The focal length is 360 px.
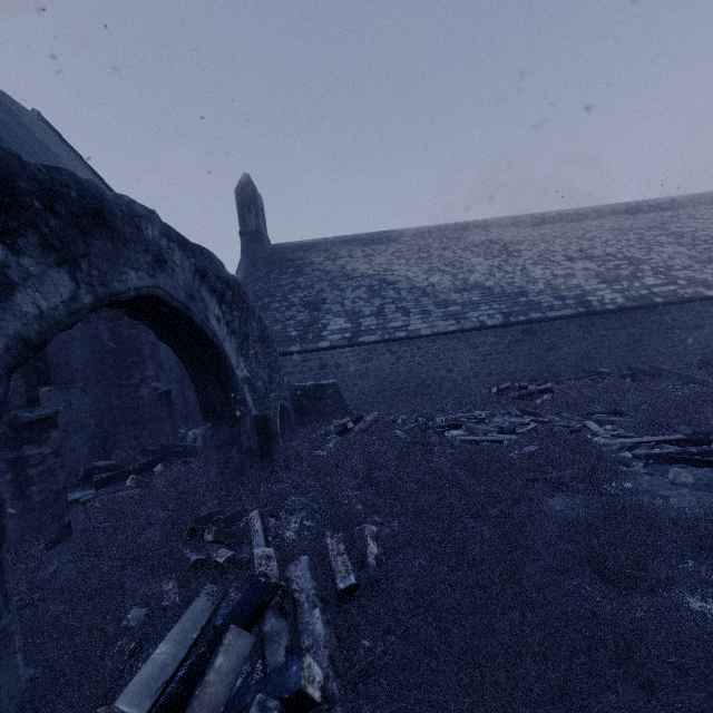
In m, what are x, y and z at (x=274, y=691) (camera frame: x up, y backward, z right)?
(-2.08, -2.22, -0.51)

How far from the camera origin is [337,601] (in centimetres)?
338

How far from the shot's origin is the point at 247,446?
7.19m

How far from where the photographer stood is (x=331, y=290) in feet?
54.4

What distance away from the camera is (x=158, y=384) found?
1017cm

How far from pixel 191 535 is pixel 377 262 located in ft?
50.7

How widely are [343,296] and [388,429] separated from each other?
8061mm

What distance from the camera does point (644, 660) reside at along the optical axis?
2402 mm

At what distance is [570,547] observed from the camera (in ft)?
12.0

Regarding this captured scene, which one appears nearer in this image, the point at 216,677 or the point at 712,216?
the point at 216,677

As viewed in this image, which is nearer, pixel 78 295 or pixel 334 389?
pixel 78 295

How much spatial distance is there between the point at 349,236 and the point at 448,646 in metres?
19.9

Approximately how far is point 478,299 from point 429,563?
13.4 m

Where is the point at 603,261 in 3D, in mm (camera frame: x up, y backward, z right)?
(4475, -16750, 11594)

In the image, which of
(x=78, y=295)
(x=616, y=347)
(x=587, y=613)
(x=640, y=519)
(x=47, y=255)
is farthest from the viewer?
(x=616, y=347)

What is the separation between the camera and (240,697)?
2.31 m

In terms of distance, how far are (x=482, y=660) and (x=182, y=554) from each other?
3634mm

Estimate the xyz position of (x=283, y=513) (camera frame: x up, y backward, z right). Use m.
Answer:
(-2.59, -5.89, -1.21)

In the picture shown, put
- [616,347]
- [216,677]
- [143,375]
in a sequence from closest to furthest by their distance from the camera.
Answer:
[216,677]
[143,375]
[616,347]

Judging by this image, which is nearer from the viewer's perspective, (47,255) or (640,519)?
(47,255)

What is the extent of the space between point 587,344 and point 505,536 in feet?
43.8

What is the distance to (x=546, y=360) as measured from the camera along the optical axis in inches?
566

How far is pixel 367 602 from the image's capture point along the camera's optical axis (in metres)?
3.19
